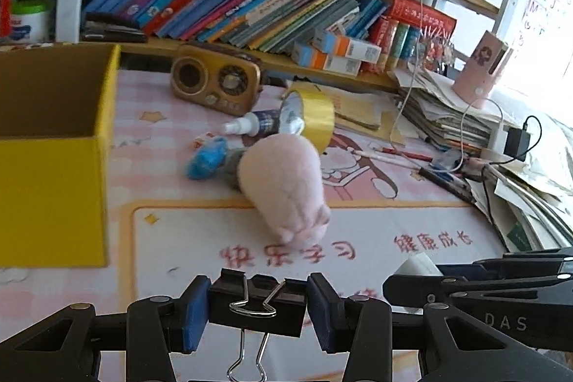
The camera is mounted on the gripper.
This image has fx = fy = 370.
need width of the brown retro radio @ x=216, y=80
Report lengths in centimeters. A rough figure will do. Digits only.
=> 9
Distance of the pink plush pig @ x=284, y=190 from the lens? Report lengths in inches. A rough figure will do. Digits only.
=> 12
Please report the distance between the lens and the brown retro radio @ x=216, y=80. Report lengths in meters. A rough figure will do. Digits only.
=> 0.52
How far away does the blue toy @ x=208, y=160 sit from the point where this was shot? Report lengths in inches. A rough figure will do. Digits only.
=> 15
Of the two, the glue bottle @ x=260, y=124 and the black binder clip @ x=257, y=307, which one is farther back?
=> glue bottle
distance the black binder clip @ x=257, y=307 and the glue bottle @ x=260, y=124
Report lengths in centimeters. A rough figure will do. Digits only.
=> 39
